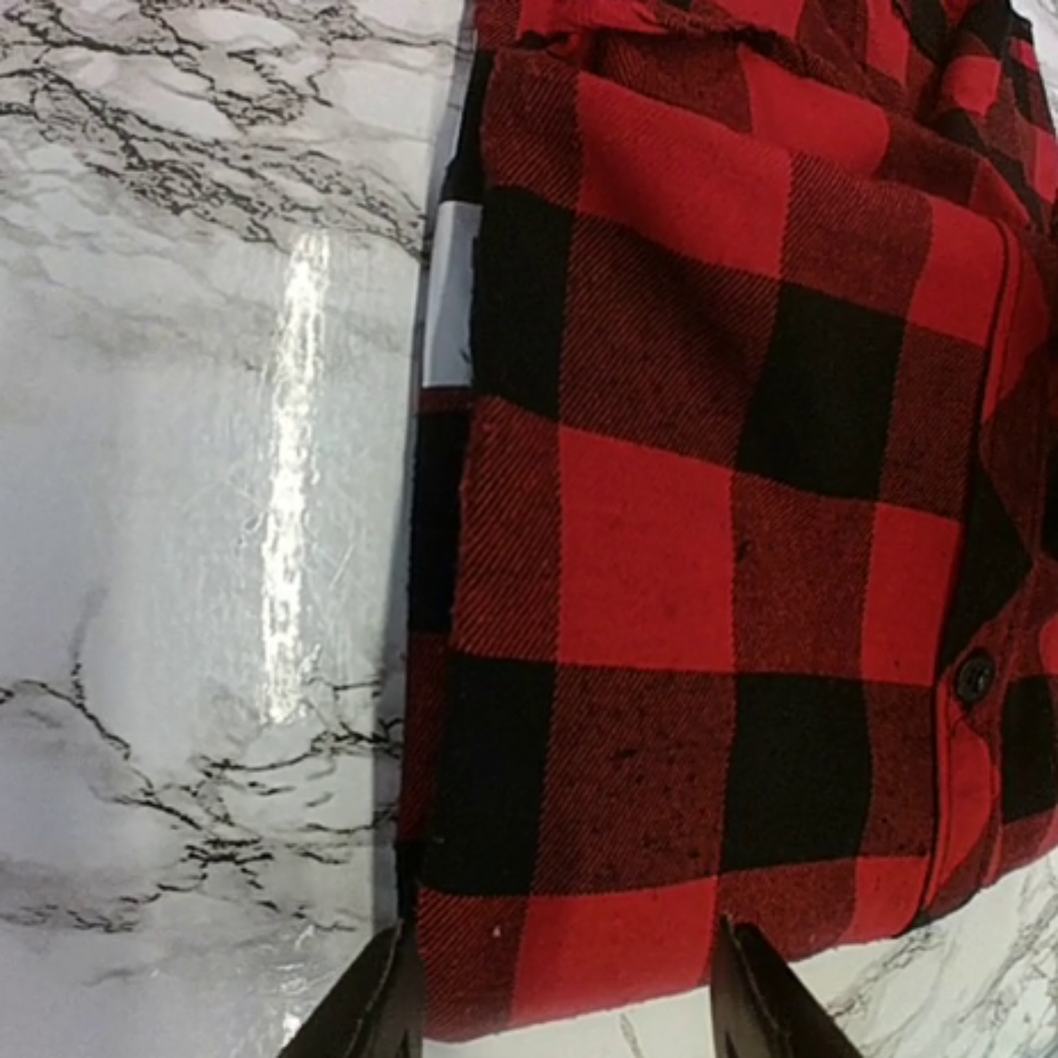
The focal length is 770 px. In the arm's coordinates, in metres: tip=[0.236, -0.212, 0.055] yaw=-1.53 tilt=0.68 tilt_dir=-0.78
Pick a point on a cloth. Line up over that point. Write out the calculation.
Cloth: at (782, 549)
Going straight down, the gripper lands at: (483, 896)
Gap right in the picture ≈ 0.065 m
Gap up in the picture ≈ 0.055 m
Picture right, in the arm's axes = (cos(yaw), sin(yaw)) = (cos(-1.53), sin(-1.53)) = (0.041, -0.999)
Picture up, in the arm's axes = (-sin(yaw), cos(yaw)) = (0.999, 0.041)
Move = gap right * picture right + gap up * picture up = 0.065 * (0.041, -0.999) + 0.055 * (0.999, 0.041) = (0.058, -0.063) m
Target = tip + move = (0.236, -0.212) + (0.058, -0.063) = (0.294, -0.275) m
Distance to move = sqrt(0.058^2 + (-0.063)^2) = 0.086 m
Lined up before moving (within 0.02 m)? 0.086 >= 0.02, so no
